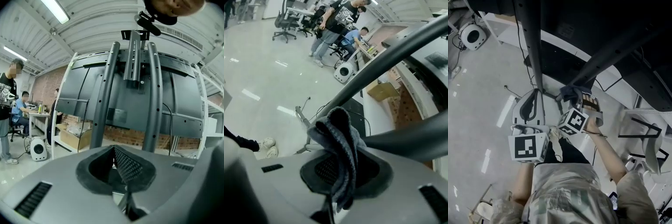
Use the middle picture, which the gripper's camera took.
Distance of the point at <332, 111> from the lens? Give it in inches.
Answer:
3.2
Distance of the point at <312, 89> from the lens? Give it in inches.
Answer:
43.0
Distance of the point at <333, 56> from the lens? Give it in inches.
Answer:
75.9
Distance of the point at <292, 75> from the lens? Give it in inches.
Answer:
39.3
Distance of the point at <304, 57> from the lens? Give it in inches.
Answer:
50.7
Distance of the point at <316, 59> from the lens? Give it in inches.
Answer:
56.5
